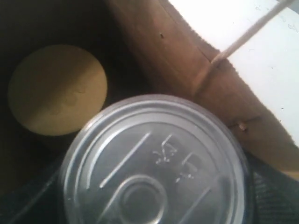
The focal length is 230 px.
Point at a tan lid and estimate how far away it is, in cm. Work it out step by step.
Pixel: (58, 88)
Edges: (20, 123), (92, 55)
Apparent span = sqrt((92 - 20)^2 + (123 - 55)^2) = 99 px
Real span: about 8.7 cm
Depth = focal length * real span / apparent span = 230 * 8.7 / 99 = 20.2 cm
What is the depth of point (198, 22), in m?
0.430
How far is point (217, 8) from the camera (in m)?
0.441
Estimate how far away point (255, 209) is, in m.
0.089
